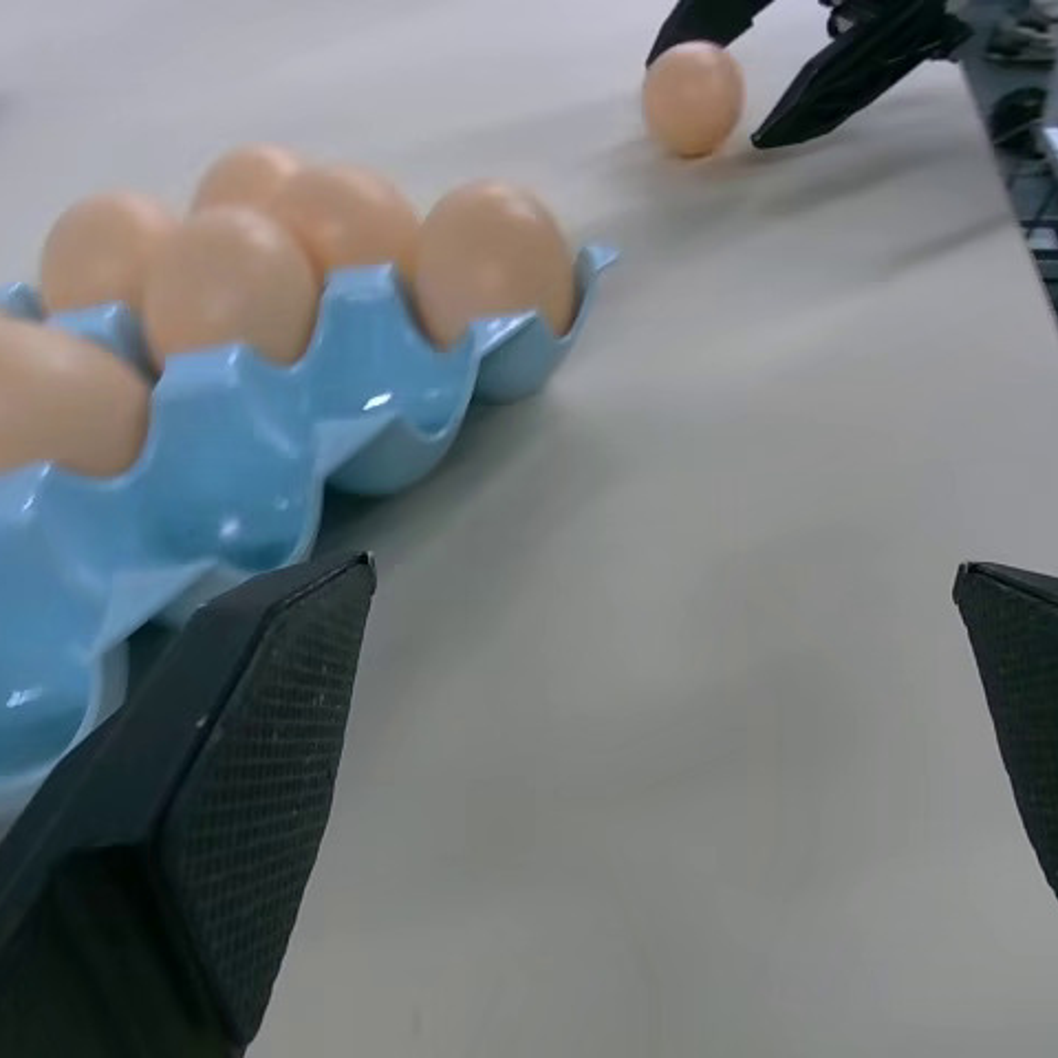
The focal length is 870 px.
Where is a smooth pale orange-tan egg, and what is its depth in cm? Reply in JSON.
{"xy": [232, 281], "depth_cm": 18.8}
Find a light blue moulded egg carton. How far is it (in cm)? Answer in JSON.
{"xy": [49, 563], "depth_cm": 13.9}
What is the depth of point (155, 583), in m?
0.15
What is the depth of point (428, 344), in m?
0.21
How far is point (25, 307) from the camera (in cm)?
22.4
